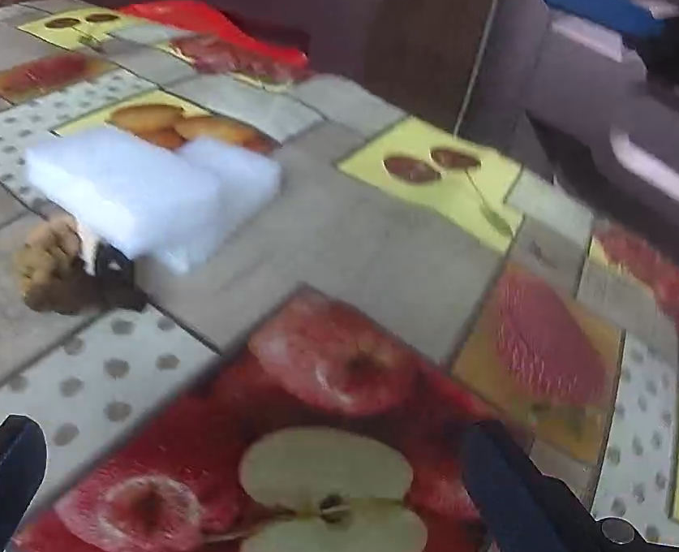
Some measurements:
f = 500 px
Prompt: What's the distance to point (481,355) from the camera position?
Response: About 21 cm.

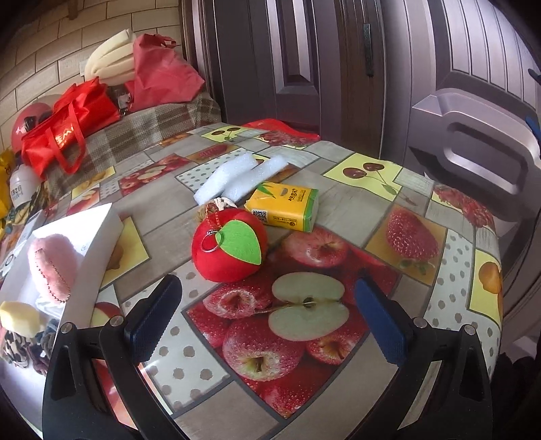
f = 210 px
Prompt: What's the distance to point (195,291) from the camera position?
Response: About 17 cm.

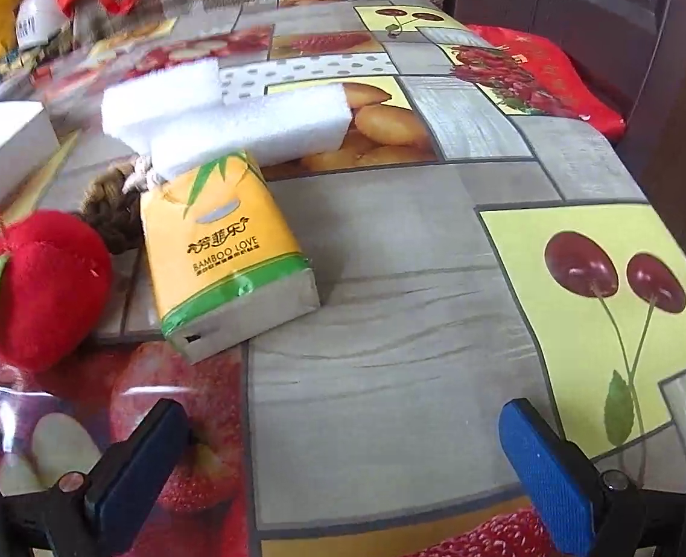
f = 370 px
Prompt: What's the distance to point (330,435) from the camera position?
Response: About 10 cm.

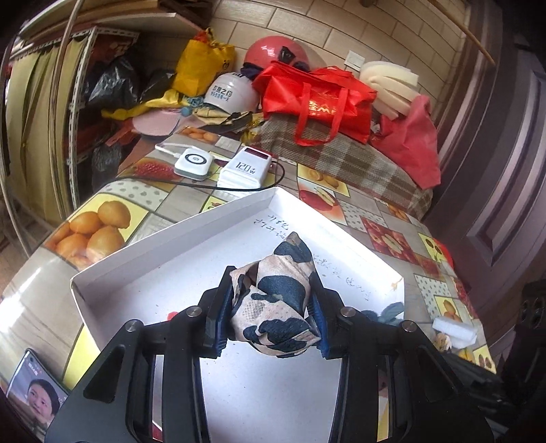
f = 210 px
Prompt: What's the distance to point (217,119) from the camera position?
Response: About 64 cm.

